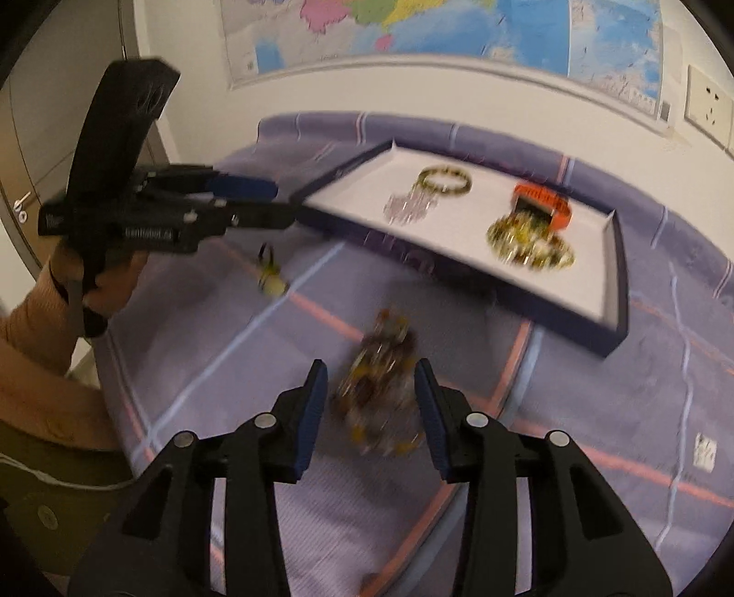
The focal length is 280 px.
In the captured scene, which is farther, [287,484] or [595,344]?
[595,344]

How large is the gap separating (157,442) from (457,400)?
187 mm

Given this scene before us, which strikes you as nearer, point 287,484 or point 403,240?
point 287,484

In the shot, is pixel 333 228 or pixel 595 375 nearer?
pixel 595 375

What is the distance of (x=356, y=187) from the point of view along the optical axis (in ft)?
1.015

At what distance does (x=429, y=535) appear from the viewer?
9.6 centimetres

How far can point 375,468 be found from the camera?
124mm

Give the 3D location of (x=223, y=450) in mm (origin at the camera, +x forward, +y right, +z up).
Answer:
(62, -40, -43)

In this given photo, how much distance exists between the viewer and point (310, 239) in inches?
9.94

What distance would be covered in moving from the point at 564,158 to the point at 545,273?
0.709ft

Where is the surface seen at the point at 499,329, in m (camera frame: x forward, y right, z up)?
(0.171, 0.086, -0.022)

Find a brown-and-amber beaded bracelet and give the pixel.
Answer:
[381,391]

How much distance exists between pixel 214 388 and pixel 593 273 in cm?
31.6

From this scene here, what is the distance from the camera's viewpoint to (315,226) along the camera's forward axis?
253 millimetres

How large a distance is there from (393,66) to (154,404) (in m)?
0.521

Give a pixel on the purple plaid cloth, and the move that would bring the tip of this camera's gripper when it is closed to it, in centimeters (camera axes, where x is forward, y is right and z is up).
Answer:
(193, 368), offset (4.0, -12.8, -1.5)

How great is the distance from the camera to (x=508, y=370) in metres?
0.152

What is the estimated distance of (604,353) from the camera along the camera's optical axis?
0.452 feet

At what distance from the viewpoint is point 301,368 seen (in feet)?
0.547
